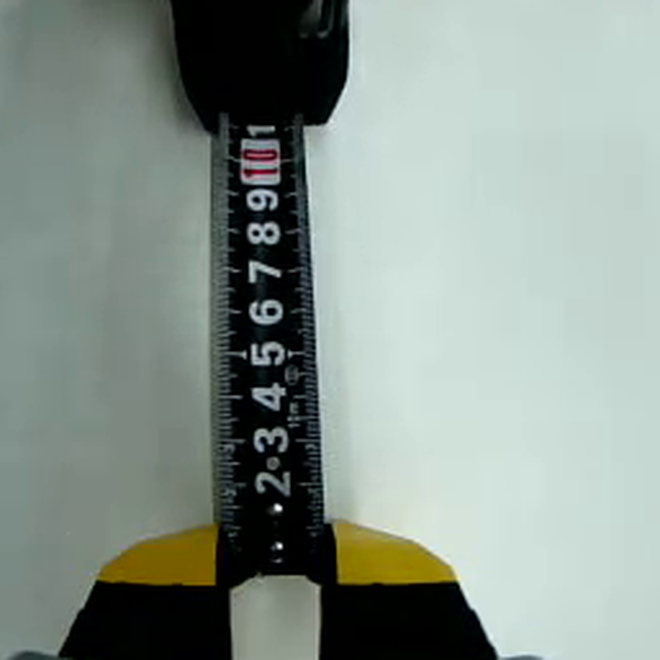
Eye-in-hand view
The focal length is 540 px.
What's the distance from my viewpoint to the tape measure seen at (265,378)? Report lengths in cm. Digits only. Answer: 12.1
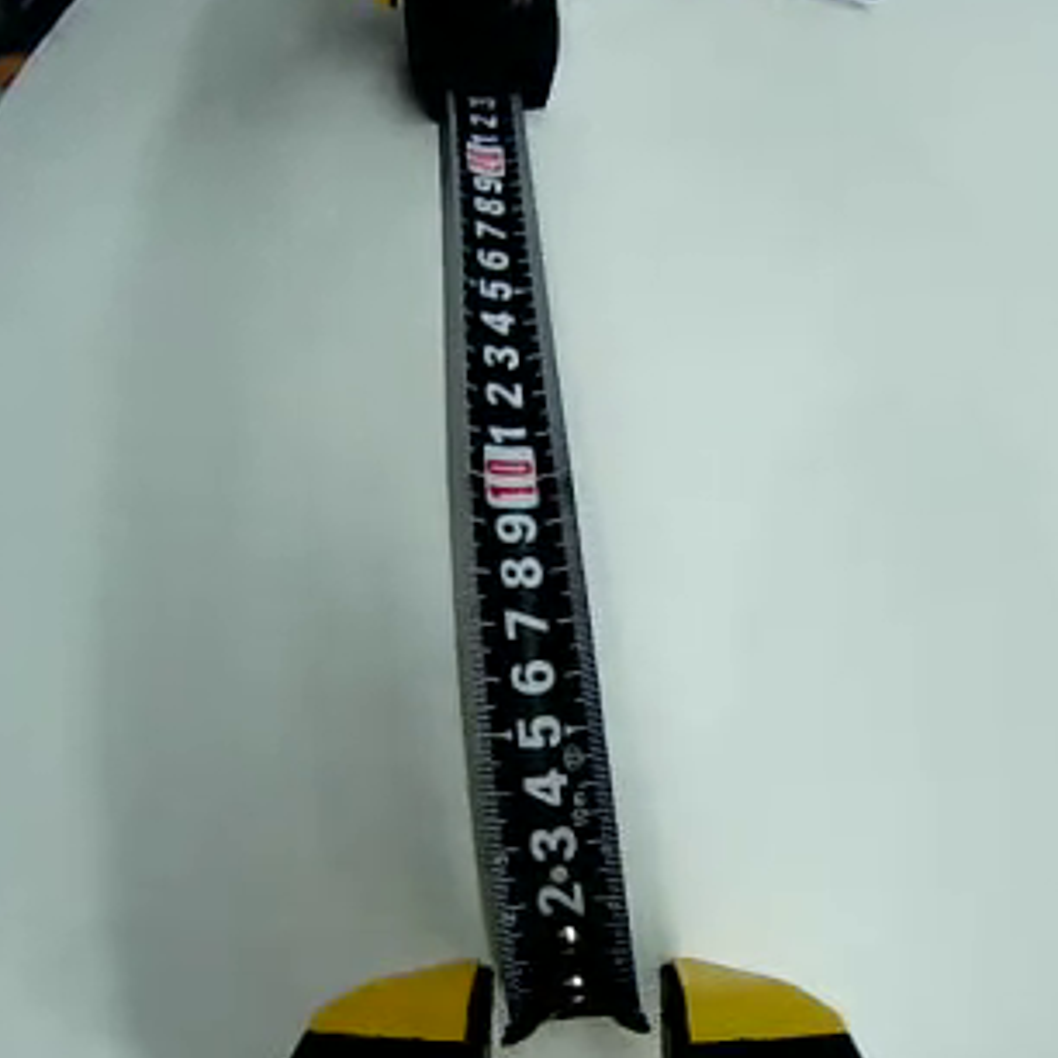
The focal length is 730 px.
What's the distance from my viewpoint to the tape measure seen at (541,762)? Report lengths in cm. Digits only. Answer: 12.4
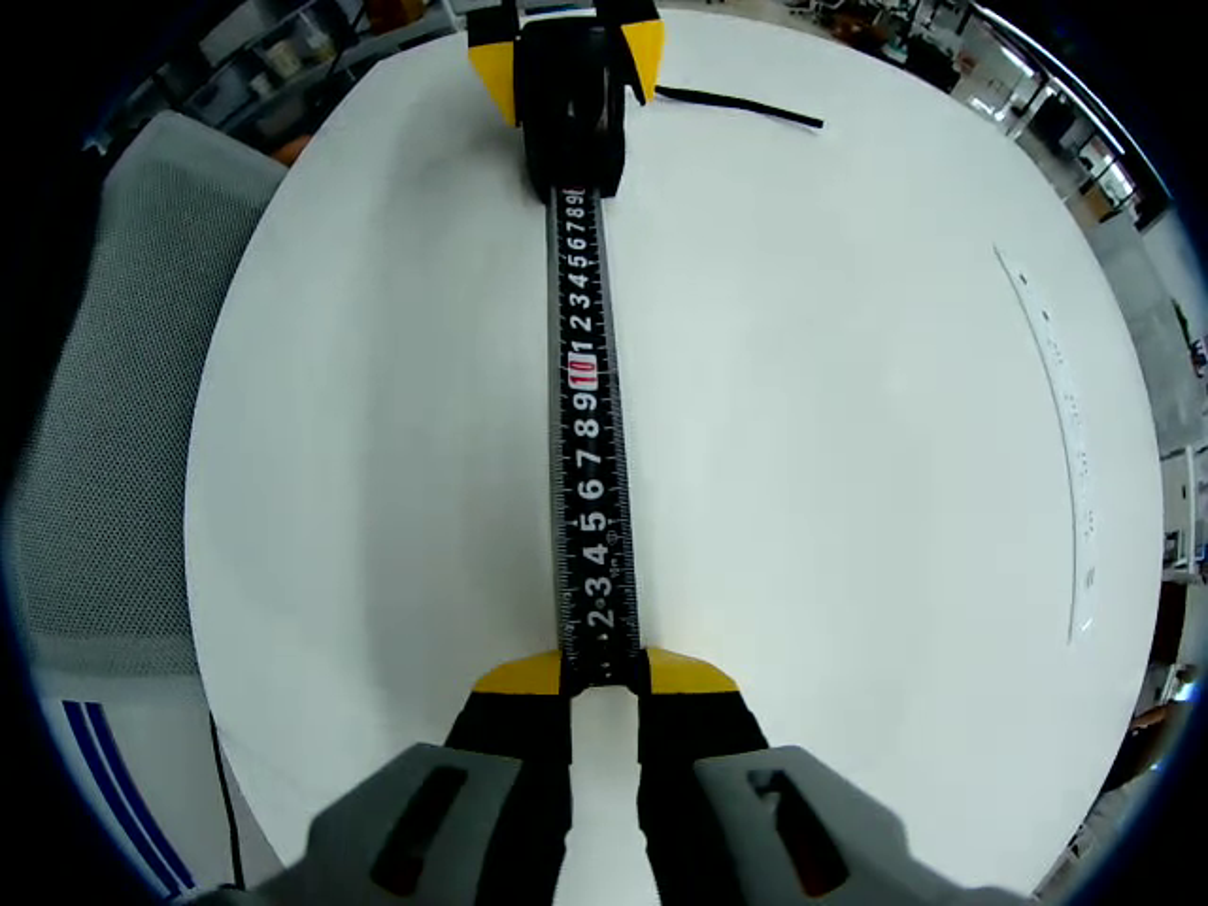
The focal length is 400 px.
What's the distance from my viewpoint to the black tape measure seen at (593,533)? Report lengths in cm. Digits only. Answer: 11.9
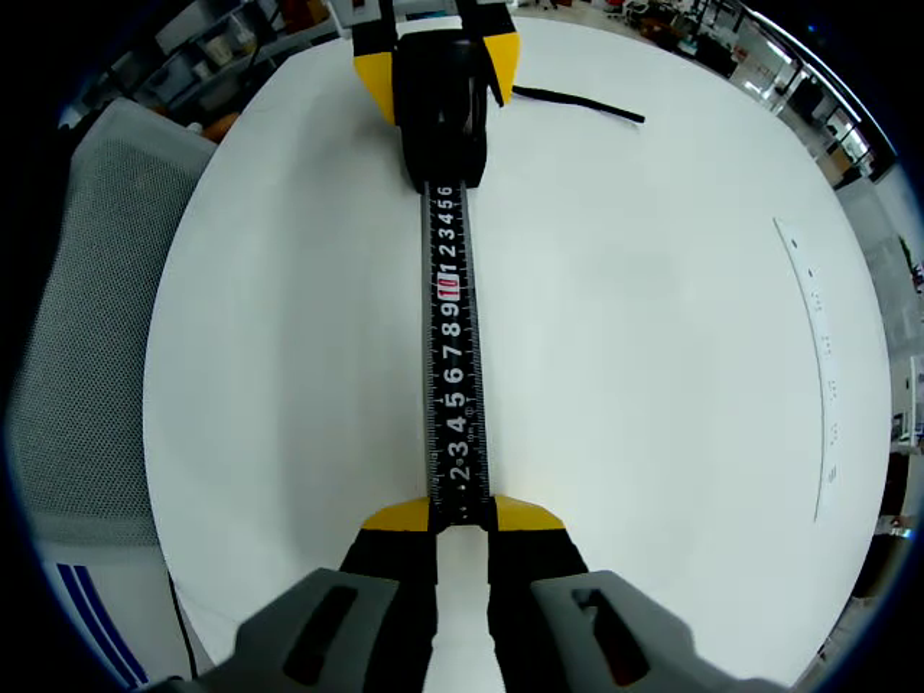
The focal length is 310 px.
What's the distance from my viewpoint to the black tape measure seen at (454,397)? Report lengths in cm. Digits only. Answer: 12.1
